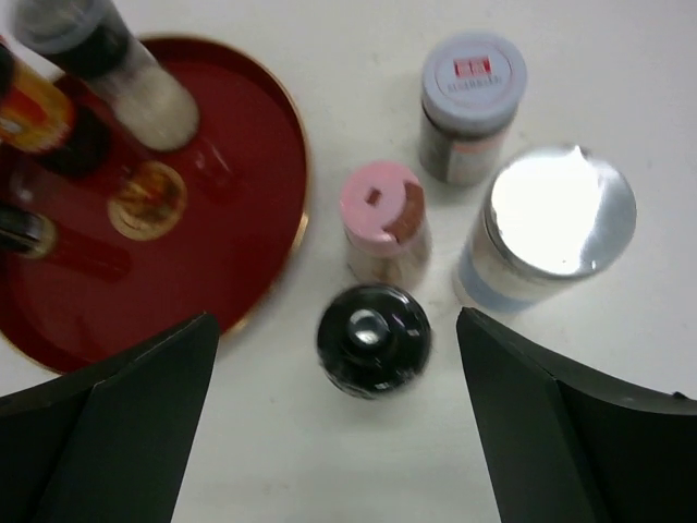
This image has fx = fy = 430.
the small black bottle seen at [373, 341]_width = 5.3 centimetres
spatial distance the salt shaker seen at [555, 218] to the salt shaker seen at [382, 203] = 8.6 centimetres
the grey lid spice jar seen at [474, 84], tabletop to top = 9.6 centimetres
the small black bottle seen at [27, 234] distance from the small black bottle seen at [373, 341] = 31.8 centimetres
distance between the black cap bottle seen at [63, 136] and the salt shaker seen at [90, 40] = 11.5 centimetres
